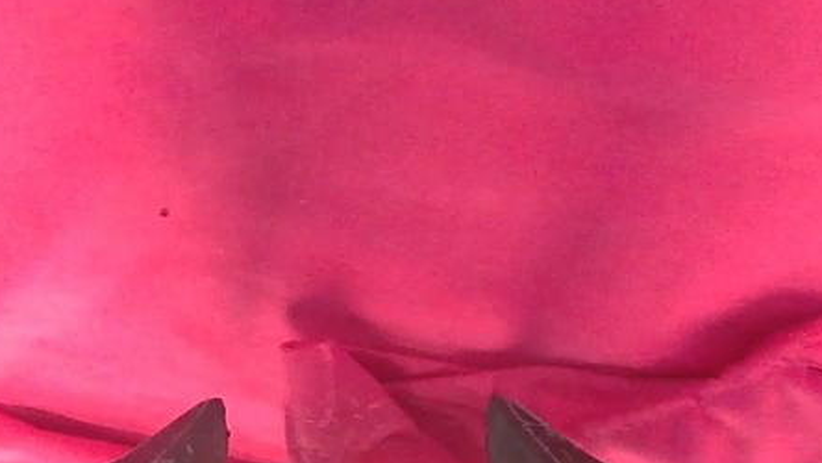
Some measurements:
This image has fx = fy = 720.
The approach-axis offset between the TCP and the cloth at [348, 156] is 2.0 centimeters.
